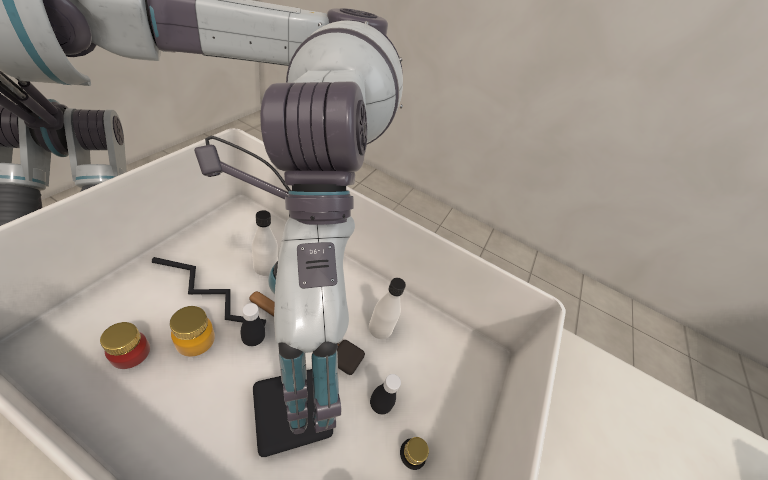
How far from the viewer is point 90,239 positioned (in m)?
0.57

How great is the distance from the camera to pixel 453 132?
2024 mm

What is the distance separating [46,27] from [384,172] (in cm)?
201.5

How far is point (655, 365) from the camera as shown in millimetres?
1760

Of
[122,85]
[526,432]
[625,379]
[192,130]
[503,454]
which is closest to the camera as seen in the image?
[526,432]

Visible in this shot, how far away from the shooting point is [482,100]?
184.7 cm

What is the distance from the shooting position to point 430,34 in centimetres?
178.9

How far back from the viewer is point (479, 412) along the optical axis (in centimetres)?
60.8

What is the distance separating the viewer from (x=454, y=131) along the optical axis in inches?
79.44

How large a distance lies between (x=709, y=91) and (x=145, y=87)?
8.623 feet

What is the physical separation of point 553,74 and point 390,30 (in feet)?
2.88

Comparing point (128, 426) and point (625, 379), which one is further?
point (625, 379)

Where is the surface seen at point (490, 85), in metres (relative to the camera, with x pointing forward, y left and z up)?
(1.787, -0.550, 0.798)

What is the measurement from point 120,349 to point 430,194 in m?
2.03

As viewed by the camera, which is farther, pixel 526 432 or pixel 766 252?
pixel 766 252

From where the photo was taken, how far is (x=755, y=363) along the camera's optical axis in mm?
1919

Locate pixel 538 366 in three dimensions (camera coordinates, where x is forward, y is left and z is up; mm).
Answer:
(533, -238, -195)

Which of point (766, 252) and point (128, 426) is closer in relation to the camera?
point (128, 426)

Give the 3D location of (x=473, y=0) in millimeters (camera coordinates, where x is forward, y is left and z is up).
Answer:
(1618, -419, 1120)

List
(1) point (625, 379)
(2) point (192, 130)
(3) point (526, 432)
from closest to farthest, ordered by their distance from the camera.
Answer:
(3) point (526, 432)
(1) point (625, 379)
(2) point (192, 130)

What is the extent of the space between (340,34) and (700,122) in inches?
70.72

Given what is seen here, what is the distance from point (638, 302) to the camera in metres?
2.06

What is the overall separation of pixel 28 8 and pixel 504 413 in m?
0.90
